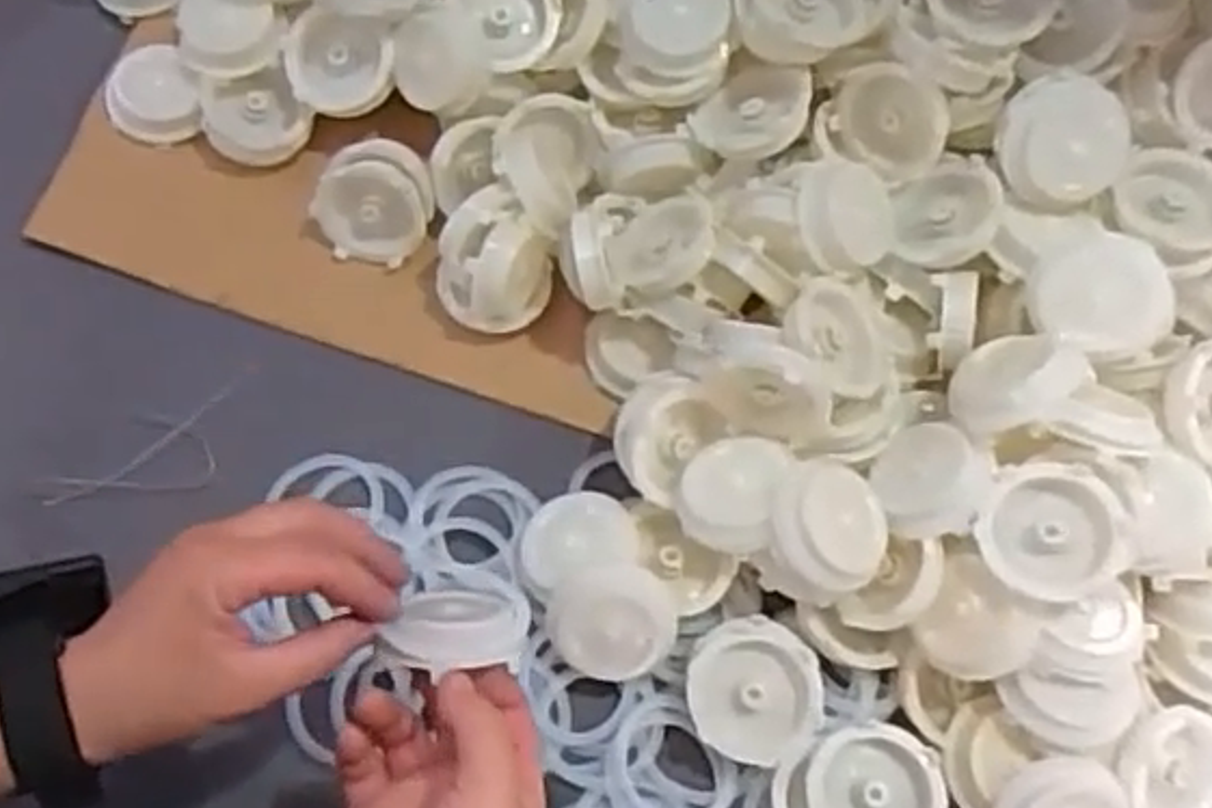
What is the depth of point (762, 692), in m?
0.57
